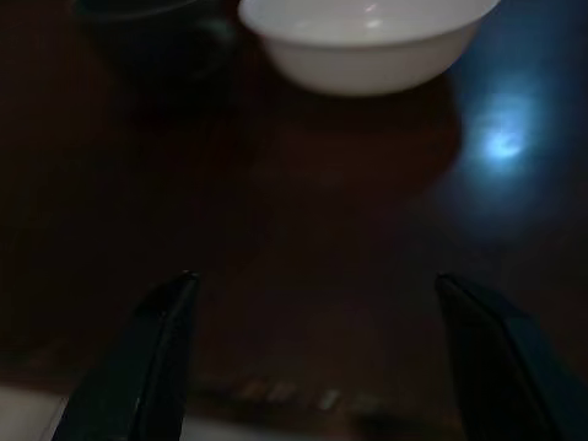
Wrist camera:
what is distance of the point at column 181, row 65 to the camera
(Unit: cm) Round it.
=> 30
Is the point at column 119, row 178 more than 10 cm from where the picture was taken? (yes/no)
=> yes
What distance separates the point at column 376, row 172 from the camera? (Unit: cm) Round it.
=> 26
What is the depth value of the point at column 204, row 22? (Unit: cm) Round it.
=> 29
Can you tell how far the point at column 425, row 106 is from the camera? (Unit: cm) Round it.
=> 30
